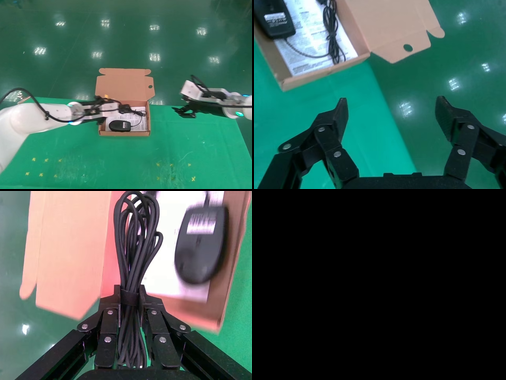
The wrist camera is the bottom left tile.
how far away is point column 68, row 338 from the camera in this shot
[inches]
Looks like 3.8 in.

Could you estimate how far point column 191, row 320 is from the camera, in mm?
Looks like 236 mm.

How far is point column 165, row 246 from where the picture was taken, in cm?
Close to 25.0 cm.

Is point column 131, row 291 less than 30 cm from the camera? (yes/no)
Yes

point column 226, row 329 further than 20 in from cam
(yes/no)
No

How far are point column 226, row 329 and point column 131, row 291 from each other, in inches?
About 5.9 in apart.

